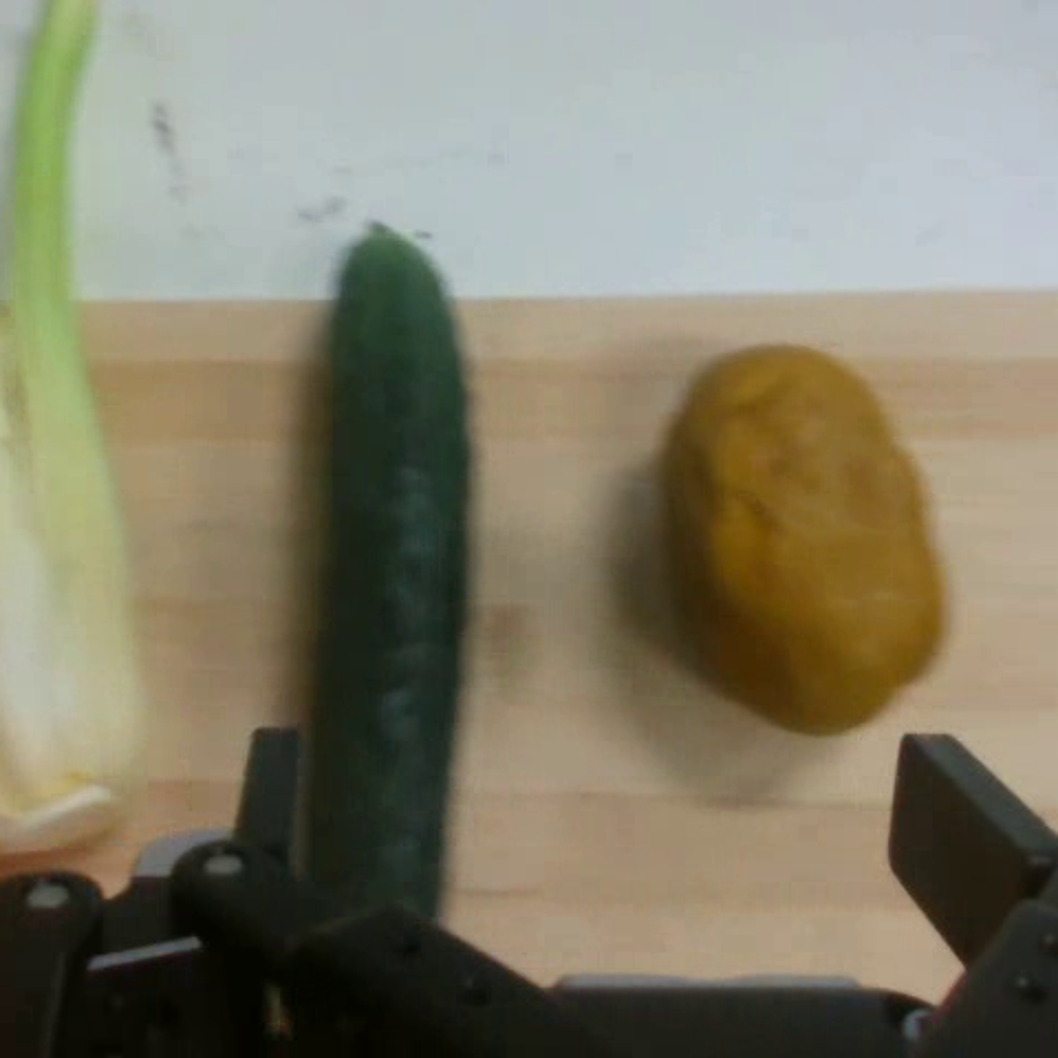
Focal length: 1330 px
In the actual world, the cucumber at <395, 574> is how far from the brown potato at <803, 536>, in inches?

3.6 inches

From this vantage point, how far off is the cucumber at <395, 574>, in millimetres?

314 millimetres

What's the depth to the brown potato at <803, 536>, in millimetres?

292 millimetres

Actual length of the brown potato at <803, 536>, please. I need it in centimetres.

9.2 centimetres

